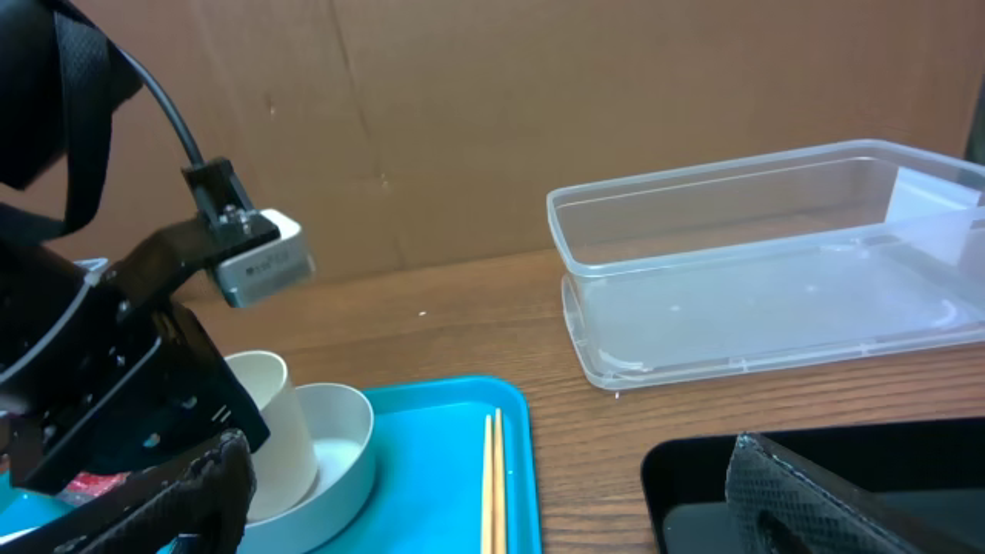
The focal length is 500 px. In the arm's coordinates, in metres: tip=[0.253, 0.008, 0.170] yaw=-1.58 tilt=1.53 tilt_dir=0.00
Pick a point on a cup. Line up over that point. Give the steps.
Cup: at (285, 462)
Where the gripper would land: below the picture
Error right in the picture: about -0.142 m
Error up in the picture: about 0.138 m
Picture right, in the arm's axes = (cos(yaw), sin(yaw)) = (cos(-1.58), sin(-1.58)) = (-0.009, -1.000)
Picture up, in the arm's axes = (-sin(yaw), cos(yaw)) = (1.000, -0.009)
Move = error right * picture right + error up * picture up = -0.142 * (-0.009, -1.000) + 0.138 * (1.000, -0.009) = (0.139, 0.141) m
Goal = tip + move = (0.253, 0.008) + (0.139, 0.141) = (0.392, 0.149) m
Length of the move = sqrt(0.139^2 + 0.141^2) = 0.198 m
Lined up to begin with (within 0.02 m)? 0.198 >= 0.02, so no
